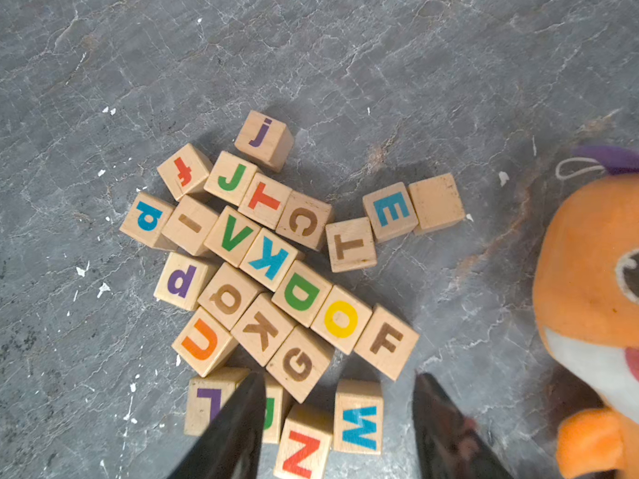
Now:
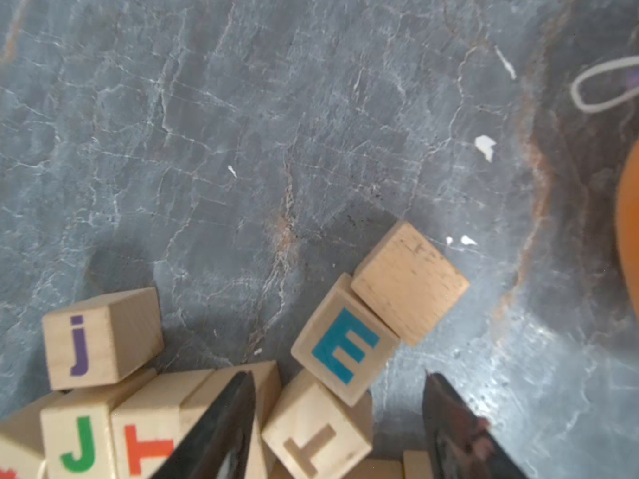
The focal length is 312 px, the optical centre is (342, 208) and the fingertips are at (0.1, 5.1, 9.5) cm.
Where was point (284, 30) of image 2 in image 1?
[433, 64]
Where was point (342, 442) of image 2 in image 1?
[364, 251]
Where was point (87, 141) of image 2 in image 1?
[303, 52]
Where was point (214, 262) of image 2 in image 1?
[332, 147]
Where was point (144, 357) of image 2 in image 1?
[275, 166]
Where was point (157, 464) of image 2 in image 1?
[265, 209]
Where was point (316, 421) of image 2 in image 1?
[357, 234]
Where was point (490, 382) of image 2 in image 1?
[442, 295]
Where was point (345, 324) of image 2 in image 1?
[396, 199]
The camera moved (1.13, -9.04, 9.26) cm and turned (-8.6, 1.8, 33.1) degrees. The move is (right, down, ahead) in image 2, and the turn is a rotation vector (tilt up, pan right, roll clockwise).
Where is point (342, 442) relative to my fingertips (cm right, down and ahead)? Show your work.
In image 1: (364, 251)
Lens distortion: small
With the camera's turn undone = (364, 251) rotated by (8.6, -1.8, -33.1) degrees = (361, 190)
Shift in y = 190 - 442 = -252 px
Pixels from centre = 190 - 208 = -18 px
Depth = (focal length · move down - pixels from centre · move ahead) / shift = (312 · (-9.04) - (-18) · 9.26) / (-252) = (-2820.48 - (-166.68)) / (-252) = -2653.8 / (-252) = 10.5 cm
Right of the camera ≈ 0.0 cm
Down from the camera ≈ 7.4 cm
From the fingertips = (right, down, depth) - fingertips = (0.0, 7.4, 10.5) - (0.1, 5.1, 9.5) = (-0.1, 2.3, 1.0) cm
Is that point where the fingertips would close? no
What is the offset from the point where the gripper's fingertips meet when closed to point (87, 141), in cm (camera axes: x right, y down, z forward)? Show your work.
In image 1: (303, 52)
Lens distortion: small, but non-square pixels can throw off triangulation
Depth by eye ≈ 15.4 cm
Right of the camera ≈ -12.6 cm
Down from the camera ≈ -3.1 cm
From the fingertips = (right, down, depth) - fingertips = (-12.6, -3.1, 15.4) - (0.1, 5.1, 9.5) = (-12.7, -8.2, 5.9) cm
Is that point where the fingertips would close? no
